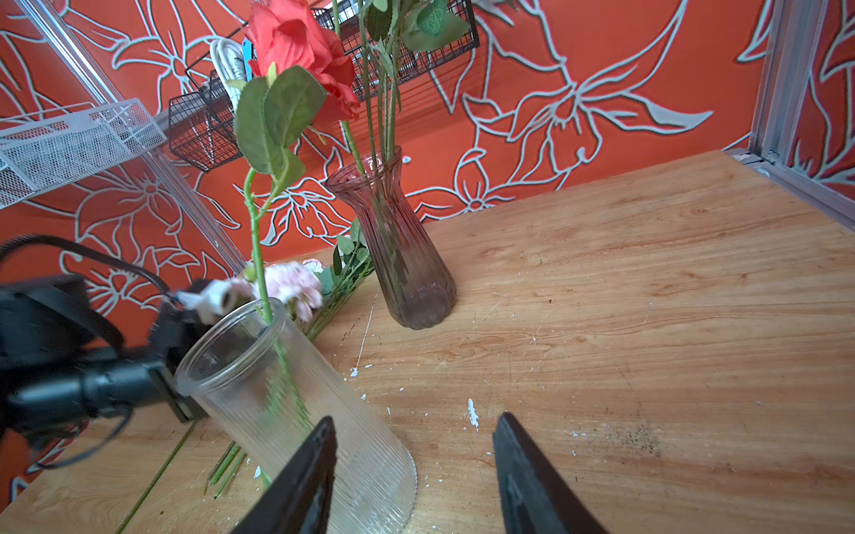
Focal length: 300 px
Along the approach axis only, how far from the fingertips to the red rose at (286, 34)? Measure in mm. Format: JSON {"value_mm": 161}
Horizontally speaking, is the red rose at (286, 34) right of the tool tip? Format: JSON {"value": false}
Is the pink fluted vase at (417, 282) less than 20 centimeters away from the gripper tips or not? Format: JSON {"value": false}
